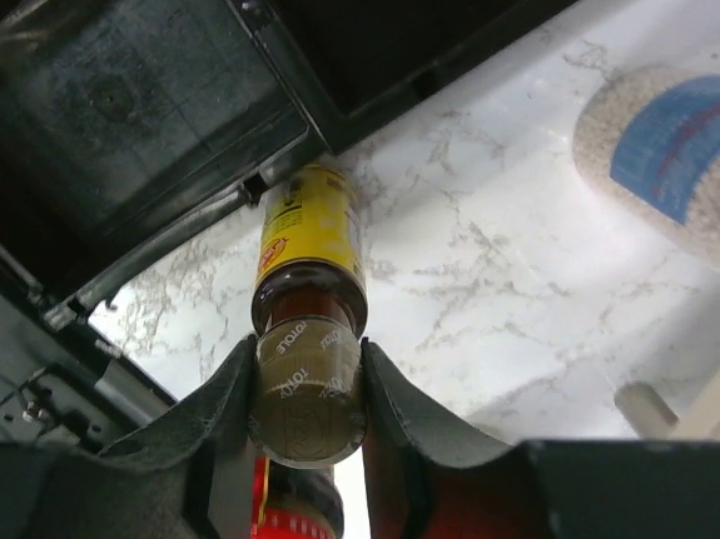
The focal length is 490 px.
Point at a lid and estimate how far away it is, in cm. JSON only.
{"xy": [309, 419], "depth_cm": 11.7}
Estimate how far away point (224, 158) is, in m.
0.23
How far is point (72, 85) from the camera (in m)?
0.22
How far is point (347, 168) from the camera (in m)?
0.24
